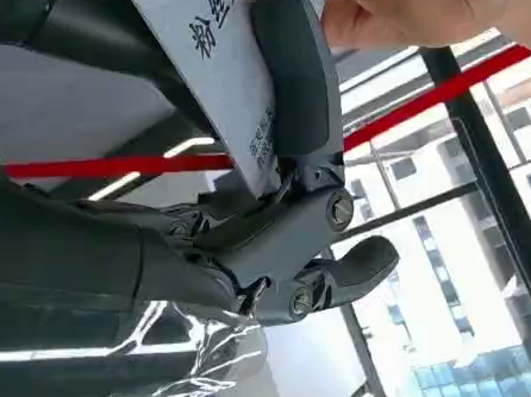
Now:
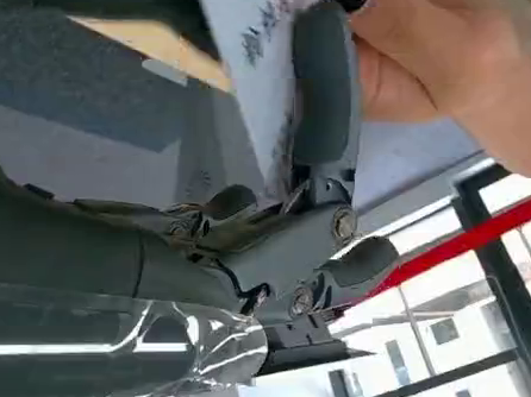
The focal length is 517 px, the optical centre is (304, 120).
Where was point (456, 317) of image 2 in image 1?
[415, 155]
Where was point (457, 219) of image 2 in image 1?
[426, 70]
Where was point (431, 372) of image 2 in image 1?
[397, 207]
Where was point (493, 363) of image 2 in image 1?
[454, 195]
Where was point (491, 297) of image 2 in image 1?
[449, 136]
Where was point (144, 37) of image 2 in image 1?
out of view
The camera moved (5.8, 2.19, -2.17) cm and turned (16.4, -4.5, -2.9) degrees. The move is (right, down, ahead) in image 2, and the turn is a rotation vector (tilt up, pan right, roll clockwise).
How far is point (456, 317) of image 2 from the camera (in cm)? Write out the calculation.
In image 1: (415, 155)
Lens distortion: small
With the camera's turn undone = (415, 155) rotated by (-16.4, 4.5, 2.9) degrees = (461, 321)
Disparity in x = 461 − 456 = 5 px, too small to triangulate
Depth by eye ≈ 339.2 cm
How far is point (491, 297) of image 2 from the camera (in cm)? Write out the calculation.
In image 1: (449, 136)
Lens distortion: small
With the camera's turn undone = (449, 136) rotated by (-16.4, 4.5, 2.9) degrees = (498, 302)
Disparity in x = 498 − 491 = 7 px, too small to triangulate
Depth by eye ≈ 330.0 cm
